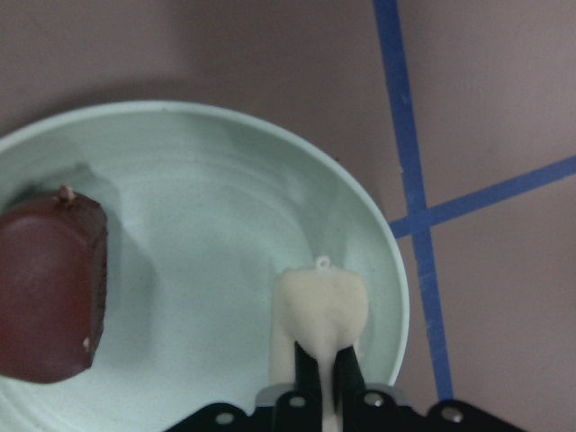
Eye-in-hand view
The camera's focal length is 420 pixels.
Need depth of pixel 85,380 from the camera. Use cm. Number only.
18.4
Estimate how far from the lens pixel 318,145 is. Use cm. Number only.
17.6
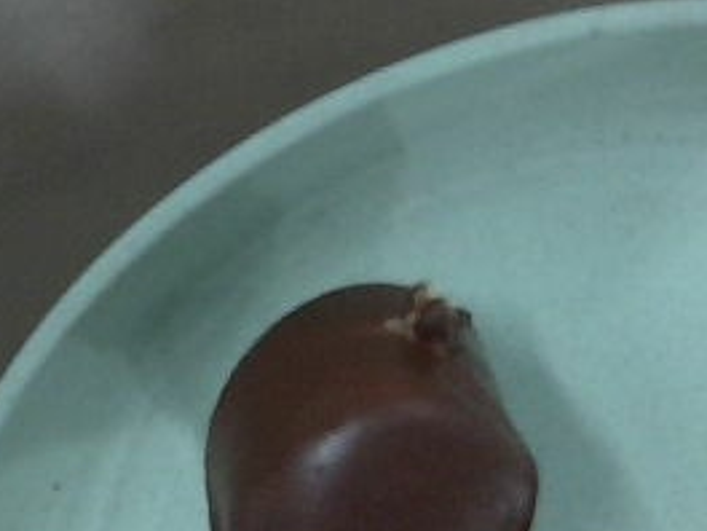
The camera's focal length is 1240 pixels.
Need depth of pixel 341,159 from the camera. Use cm. Number only.
15.2
Estimate how far from the lens pixel 4,111 is. Use cm. Number only.
15.9
